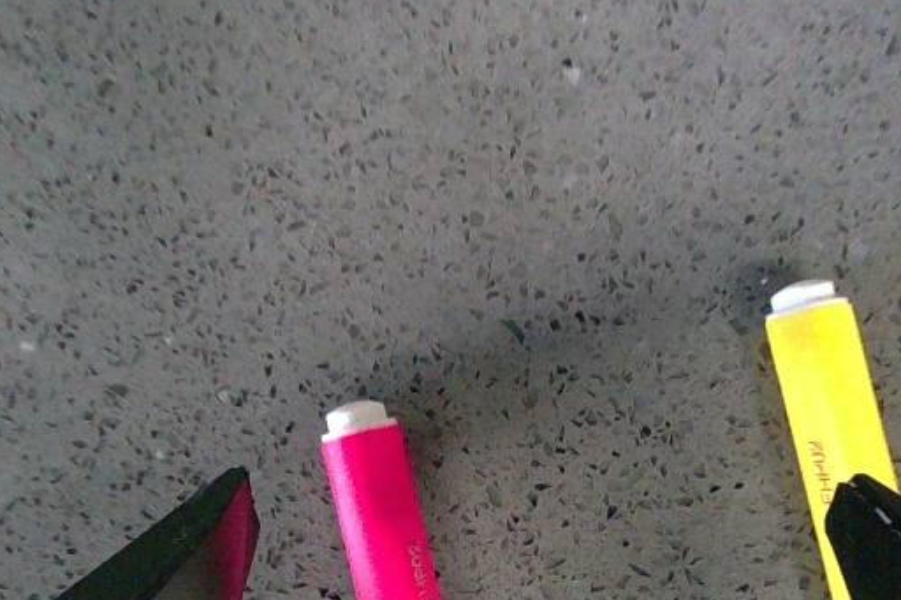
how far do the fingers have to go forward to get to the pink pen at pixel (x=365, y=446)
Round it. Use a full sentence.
The remaining forward travel before the fingers are even with the pink pen at pixel (x=365, y=446) is 1 in.

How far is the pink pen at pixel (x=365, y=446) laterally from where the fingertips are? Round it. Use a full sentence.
The TCP must translate sideways to align with the pink pen at pixel (x=365, y=446), by 1 in left.

